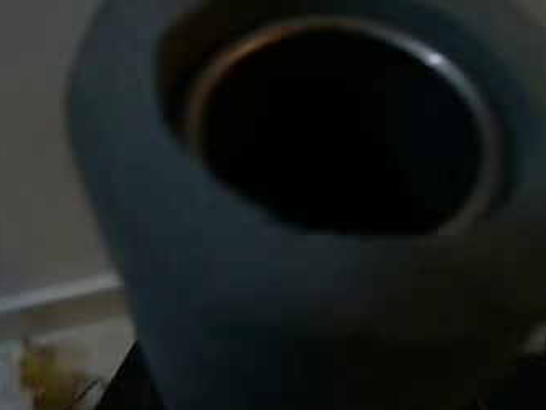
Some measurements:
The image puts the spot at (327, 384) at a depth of 5.6 centimetres.
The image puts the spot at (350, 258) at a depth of 5.1 centimetres.
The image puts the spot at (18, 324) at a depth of 70.1 centimetres.
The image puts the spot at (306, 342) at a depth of 5.3 centimetres.
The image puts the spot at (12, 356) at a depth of 68.8 centimetres.
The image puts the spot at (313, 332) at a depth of 5.2 centimetres.
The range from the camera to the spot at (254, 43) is 6.3 centimetres.
